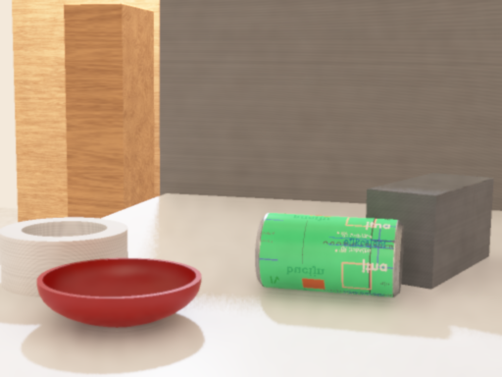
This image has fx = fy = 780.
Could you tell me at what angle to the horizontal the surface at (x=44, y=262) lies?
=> 90°
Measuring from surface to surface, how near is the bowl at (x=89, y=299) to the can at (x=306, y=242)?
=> 64 millimetres
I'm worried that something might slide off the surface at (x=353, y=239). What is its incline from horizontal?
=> 52°
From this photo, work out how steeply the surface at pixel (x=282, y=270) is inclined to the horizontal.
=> 72°
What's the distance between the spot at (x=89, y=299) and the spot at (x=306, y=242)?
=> 199 millimetres
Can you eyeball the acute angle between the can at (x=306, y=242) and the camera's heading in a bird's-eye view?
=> 76°
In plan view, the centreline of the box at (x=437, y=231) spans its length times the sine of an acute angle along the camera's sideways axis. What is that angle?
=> 34°
